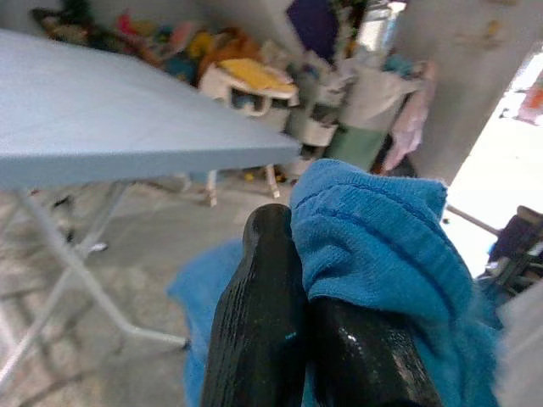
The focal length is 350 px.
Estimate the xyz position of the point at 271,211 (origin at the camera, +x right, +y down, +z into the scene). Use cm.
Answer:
(-0.1, 0.2, 8.3)

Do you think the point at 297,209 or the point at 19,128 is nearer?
the point at 297,209

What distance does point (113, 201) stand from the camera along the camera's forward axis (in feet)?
2.504

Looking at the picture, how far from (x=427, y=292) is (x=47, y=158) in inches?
18.14

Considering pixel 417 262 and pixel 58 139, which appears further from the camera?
pixel 58 139

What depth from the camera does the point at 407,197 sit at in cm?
6.3

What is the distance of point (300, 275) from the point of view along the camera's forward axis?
6.6 centimetres

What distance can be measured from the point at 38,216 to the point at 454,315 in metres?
0.735

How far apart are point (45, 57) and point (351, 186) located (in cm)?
95.5

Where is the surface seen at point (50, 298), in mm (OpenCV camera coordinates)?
(-491, 207, 753)

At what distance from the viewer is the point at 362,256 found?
0.198 feet

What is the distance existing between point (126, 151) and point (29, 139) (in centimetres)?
11.1

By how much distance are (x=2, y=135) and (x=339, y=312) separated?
491 millimetres

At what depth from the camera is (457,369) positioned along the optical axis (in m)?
0.071

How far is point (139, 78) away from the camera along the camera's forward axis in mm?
878

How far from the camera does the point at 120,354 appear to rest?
0.966m

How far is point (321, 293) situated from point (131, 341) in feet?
3.642

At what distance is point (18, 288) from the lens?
1.047 m

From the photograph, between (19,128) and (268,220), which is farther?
(19,128)

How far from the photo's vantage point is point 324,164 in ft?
0.247

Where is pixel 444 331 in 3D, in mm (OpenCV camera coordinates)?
(32, 24, 65)
